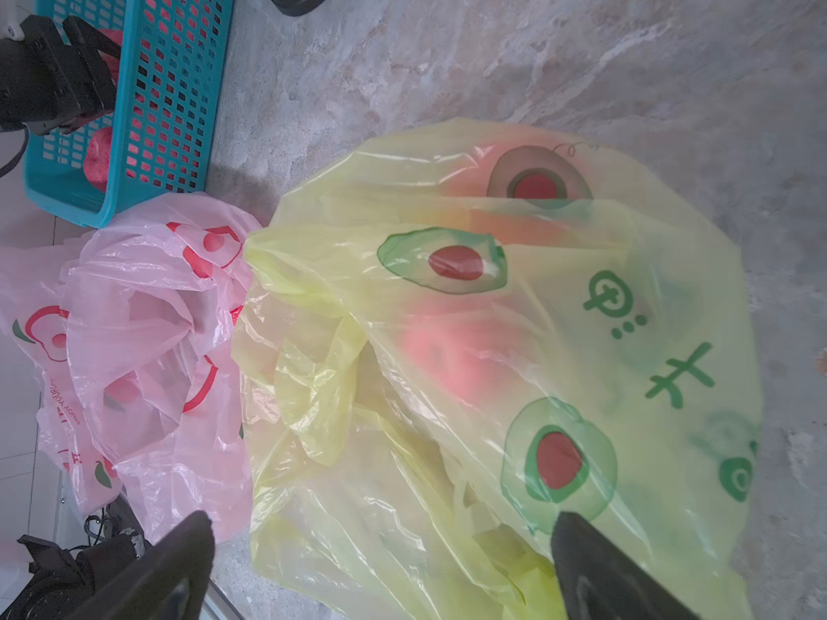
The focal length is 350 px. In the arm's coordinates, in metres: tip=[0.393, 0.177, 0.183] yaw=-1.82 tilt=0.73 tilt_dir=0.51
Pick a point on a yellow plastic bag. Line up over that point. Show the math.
Yellow plastic bag: pixel (495, 350)
Going straight down, the gripper lands at: (452, 467)
Offset right in the picture ~ 0.018 m
Offset up in the picture ~ 0.045 m
Picture right, in the arm's axes = (cos(yaw), sin(yaw)) = (cos(-1.82), sin(-1.82)) = (-0.247, -0.969)
Picture up, in the arm's axes = (-sin(yaw), cos(yaw)) = (0.969, -0.247)
Move = offset right * picture right + offset up * picture up = 0.018 * (-0.247, -0.969) + 0.045 * (0.969, -0.247) = (0.039, -0.029) m
Target = tip + move = (0.393, 0.177) + (0.039, -0.029) = (0.432, 0.148) m
Distance to move = sqrt(0.039**2 + (-0.029)**2) = 0.049 m
Lined up already (within 0.02 m)? 0.049 >= 0.02, so no
